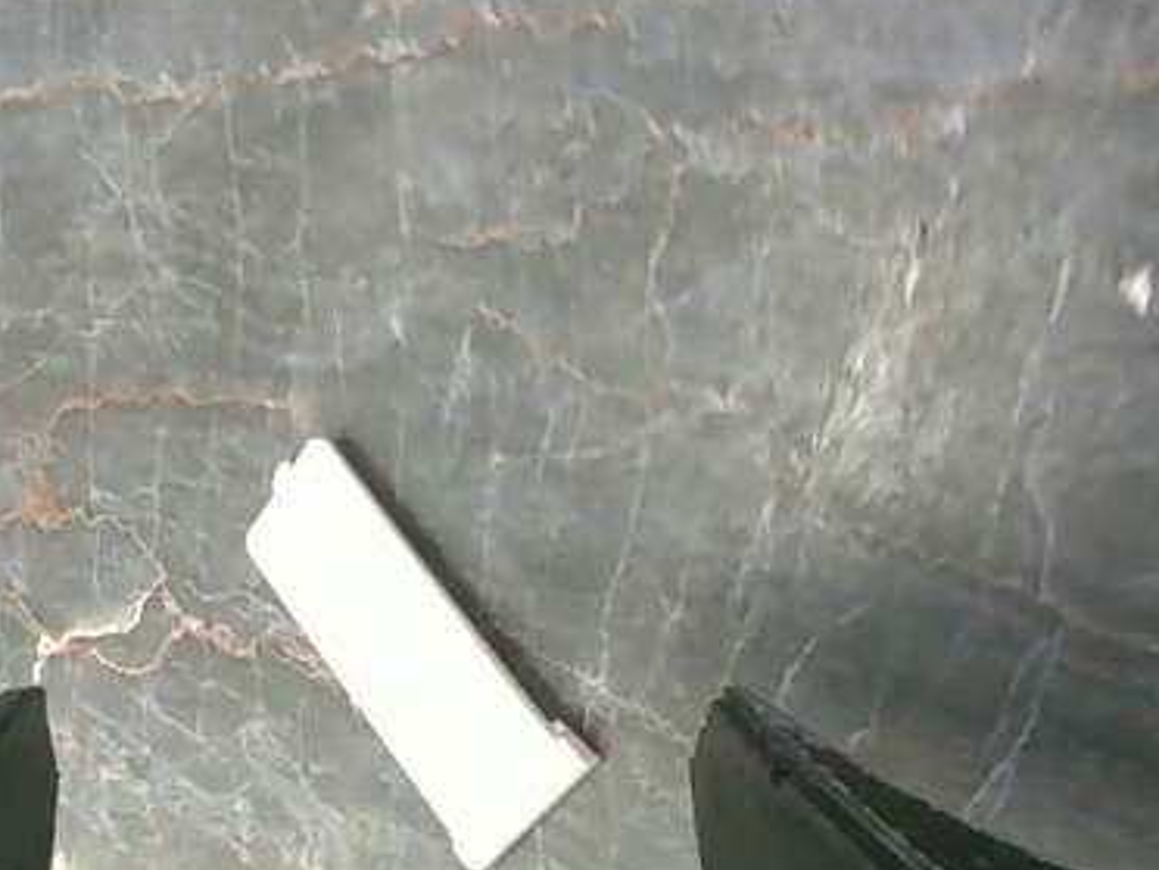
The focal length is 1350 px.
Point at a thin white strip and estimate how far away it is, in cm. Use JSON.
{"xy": [490, 762], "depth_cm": 18.5}
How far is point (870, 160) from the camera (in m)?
0.142
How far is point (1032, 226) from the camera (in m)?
0.133
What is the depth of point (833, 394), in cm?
14.8
